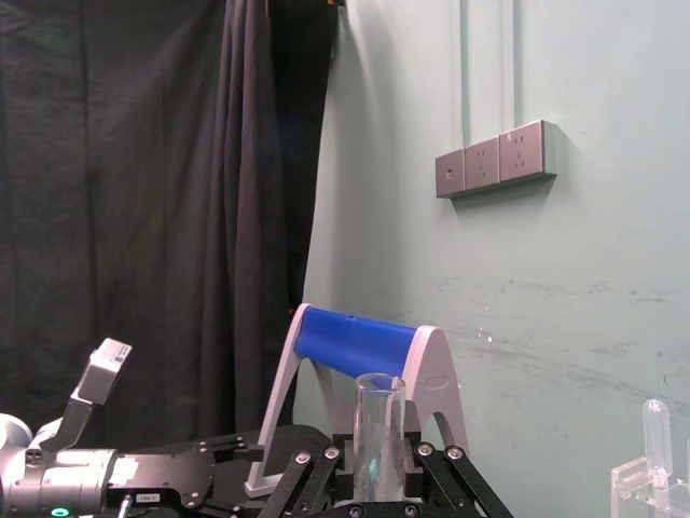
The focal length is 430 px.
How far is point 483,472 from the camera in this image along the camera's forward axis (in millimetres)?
827

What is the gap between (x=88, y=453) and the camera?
1.328ft

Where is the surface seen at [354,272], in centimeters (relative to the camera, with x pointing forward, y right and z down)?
(127.3, 1.4, 2.0)

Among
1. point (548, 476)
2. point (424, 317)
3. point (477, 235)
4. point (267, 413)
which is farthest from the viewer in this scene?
point (424, 317)

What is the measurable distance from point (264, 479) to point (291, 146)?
3.157 feet

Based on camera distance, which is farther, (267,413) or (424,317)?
(424,317)

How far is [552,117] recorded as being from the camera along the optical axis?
0.711 metres

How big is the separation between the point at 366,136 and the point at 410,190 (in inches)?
10.97

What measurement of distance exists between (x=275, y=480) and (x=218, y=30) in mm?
1228

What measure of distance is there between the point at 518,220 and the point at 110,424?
3.812 feet

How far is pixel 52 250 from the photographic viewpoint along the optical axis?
111.8 centimetres

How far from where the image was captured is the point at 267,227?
1.024m

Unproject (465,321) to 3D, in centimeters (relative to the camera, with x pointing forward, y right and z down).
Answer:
(87.8, 23.9, 11.4)

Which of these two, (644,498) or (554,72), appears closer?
(644,498)

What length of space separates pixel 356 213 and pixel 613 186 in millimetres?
742

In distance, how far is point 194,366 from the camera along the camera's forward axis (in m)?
1.149

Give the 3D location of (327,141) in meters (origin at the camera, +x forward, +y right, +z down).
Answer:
(1.436, -0.075, -0.419)

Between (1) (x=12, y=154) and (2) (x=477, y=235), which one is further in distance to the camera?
(1) (x=12, y=154)

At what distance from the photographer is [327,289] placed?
1.421m

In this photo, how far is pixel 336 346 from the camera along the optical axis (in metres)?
0.537

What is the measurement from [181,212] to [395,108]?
0.657 m

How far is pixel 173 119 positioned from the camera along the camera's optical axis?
121.2cm

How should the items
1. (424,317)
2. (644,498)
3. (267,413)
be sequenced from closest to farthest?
(644,498) < (267,413) < (424,317)
